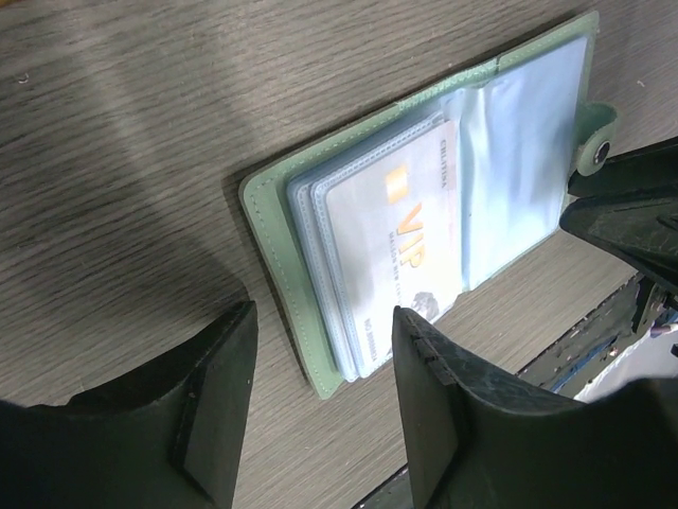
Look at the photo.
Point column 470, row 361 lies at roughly 9.5 centimeters from the camera.
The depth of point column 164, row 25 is 9.9 centimeters.
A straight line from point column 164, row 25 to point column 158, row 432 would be 8.4 centimeters long.
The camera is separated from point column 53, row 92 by 9.3 centimeters.
